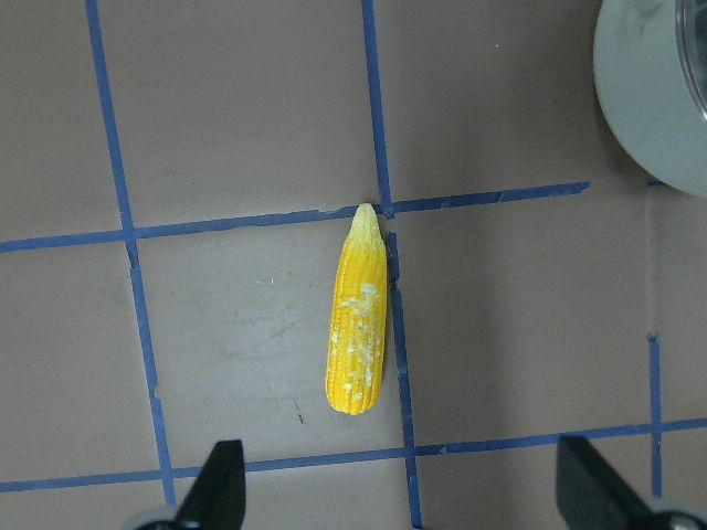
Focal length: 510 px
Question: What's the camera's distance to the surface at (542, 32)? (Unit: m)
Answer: 0.450 meters

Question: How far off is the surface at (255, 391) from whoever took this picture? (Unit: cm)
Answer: 50.1 centimeters

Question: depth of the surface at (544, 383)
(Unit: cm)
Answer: 49.7 centimeters

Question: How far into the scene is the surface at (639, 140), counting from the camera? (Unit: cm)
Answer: 39.6 centimeters

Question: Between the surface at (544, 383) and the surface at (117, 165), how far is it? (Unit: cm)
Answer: 45.3 centimeters

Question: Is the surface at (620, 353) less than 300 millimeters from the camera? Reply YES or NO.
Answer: NO

